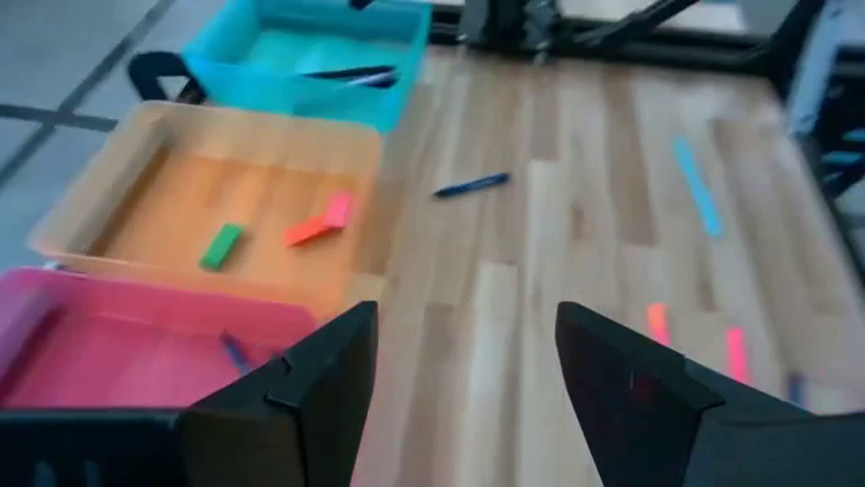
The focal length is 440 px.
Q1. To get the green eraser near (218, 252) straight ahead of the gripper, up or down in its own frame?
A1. Down

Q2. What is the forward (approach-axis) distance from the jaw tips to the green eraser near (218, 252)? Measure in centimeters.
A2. 28.7 cm

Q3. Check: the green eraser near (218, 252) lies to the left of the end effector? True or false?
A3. True

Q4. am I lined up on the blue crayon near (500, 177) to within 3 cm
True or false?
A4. False

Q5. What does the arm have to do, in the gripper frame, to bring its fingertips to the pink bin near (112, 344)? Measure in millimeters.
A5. 286 mm left, then 148 mm down, then 221 mm forward

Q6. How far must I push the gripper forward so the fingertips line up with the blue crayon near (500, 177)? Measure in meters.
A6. 0.374 m

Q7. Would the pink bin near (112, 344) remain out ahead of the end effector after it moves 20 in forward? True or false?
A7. False

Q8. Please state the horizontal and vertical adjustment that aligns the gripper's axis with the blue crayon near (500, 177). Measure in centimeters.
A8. 5.9 cm right, then 3.5 cm down

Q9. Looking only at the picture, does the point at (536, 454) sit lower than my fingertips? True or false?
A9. True

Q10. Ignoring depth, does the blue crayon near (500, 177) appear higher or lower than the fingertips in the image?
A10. Higher

